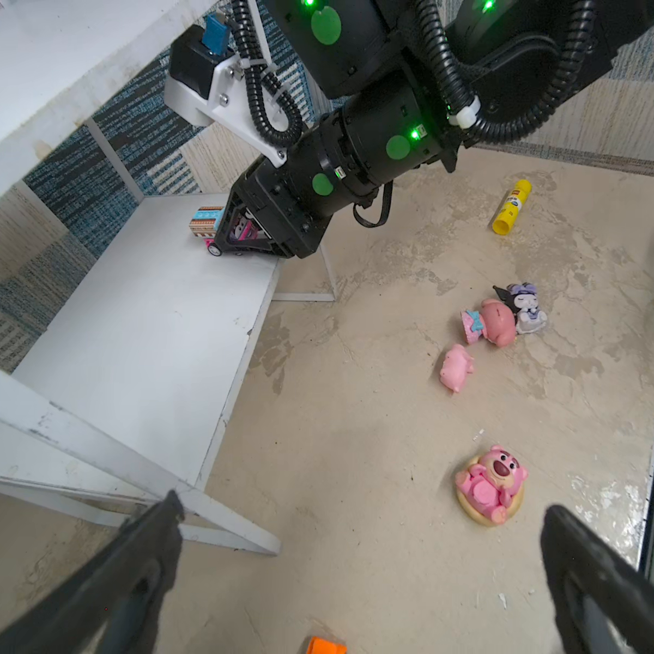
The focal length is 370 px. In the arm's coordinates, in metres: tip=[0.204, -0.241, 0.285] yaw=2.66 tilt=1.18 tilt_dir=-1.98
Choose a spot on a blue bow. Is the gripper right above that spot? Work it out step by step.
Blue bow: at (490, 326)
Where the gripper would land: (417, 609)
Error right in the picture ≈ 0.110 m
Error up in the picture ≈ 0.235 m
Picture right, in the arm's axes = (cos(yaw), sin(yaw)) = (cos(2.66), sin(2.66)) = (-0.886, 0.463)
Picture up, in the arm's axes = (-sin(yaw), cos(yaw)) = (-0.463, -0.886)
Move = error right × picture right + error up × picture up = 0.110 × (-0.886, 0.463) + 0.235 × (-0.463, -0.886) = (-0.206, -0.157) m
Goal = tip + move = (0.204, -0.241) + (-0.206, -0.157) = (-0.002, -0.398) m
Distance to move = √((-0.206)² + (-0.157)²) = 0.259 m
Lined up (within 0.02 m)? 0.259 ≥ 0.02, so no
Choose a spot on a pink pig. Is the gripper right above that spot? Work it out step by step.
Pink pig: at (456, 368)
Where the gripper would land: (417, 609)
Error right in the picture ≈ 0.065 m
Error up in the picture ≈ 0.189 m
Picture right, in the arm's axes = (cos(yaw), sin(yaw)) = (cos(2.66), sin(2.66)) = (-0.886, 0.463)
Picture up, in the arm's axes = (-sin(yaw), cos(yaw)) = (-0.463, -0.886)
Move = error right × picture right + error up × picture up = 0.065 × (-0.886, 0.463) + 0.189 × (-0.463, -0.886) = (-0.145, -0.137) m
Goal = tip + move = (0.204, -0.241) + (-0.145, -0.137) = (0.059, -0.378) m
Distance to move = √((-0.145)² + (-0.137)²) = 0.199 m
Lined up (within 0.02 m)? 0.199 ≥ 0.02, so no
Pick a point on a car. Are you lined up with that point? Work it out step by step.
Car: at (206, 224)
Where the gripper would land: (417, 609)
Error right in the picture ≈ -0.143 m
Error up in the picture ≈ 0.244 m
Picture right, in the arm's axes = (cos(yaw), sin(yaw)) = (cos(2.66), sin(2.66)) = (-0.886, 0.463)
Picture up, in the arm's axes = (-sin(yaw), cos(yaw)) = (-0.463, -0.886)
Move = error right × picture right + error up × picture up = -0.143 × (-0.886, 0.463) + 0.244 × (-0.463, -0.886) = (0.014, -0.282) m
Goal = tip + move = (0.204, -0.241) + (0.014, -0.282) = (0.218, -0.523) m
Distance to move = √(0.014² + (-0.282)²) = 0.282 m
Lined up (within 0.02 m)? 0.282 ≥ 0.02, so no
